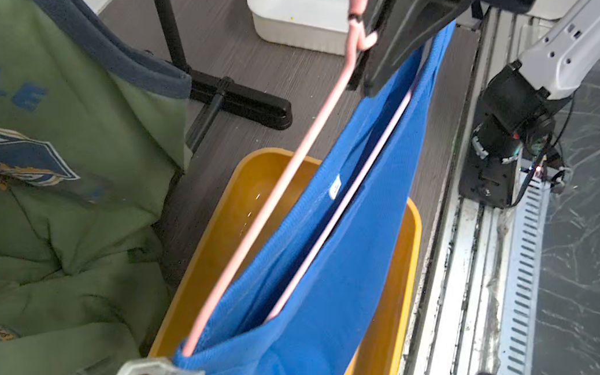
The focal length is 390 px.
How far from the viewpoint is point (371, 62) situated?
0.503 feet

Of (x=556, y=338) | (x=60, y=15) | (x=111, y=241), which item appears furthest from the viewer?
(x=556, y=338)

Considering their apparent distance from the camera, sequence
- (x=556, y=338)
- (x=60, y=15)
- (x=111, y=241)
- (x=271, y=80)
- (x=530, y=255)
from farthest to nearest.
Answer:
(x=271, y=80), (x=530, y=255), (x=556, y=338), (x=111, y=241), (x=60, y=15)

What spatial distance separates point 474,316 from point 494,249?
9.6 centimetres

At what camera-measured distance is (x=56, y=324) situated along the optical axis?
1.350 ft

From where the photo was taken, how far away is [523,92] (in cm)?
50.8

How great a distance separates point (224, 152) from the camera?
1.993ft

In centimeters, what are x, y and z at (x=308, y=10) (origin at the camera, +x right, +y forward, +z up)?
(1.5, 76.3, 32.9)

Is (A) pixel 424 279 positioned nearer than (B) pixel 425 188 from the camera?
Yes

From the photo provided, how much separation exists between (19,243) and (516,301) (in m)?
0.616

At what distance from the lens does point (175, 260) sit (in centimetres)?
52.5

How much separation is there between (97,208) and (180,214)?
0.127 metres

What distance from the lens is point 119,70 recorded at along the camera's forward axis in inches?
11.05

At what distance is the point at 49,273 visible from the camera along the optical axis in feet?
1.505

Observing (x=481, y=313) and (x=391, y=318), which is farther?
(x=481, y=313)

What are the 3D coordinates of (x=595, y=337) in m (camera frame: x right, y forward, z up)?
(0.360, 0.508, -0.172)

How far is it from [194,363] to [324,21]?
0.718m

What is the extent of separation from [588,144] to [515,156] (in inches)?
5.23

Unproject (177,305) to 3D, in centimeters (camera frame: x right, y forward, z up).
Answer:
(-14.0, 43.2, -12.5)

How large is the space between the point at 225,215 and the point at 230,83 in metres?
0.226

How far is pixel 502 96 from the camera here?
1.731 ft

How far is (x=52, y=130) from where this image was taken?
0.300 meters
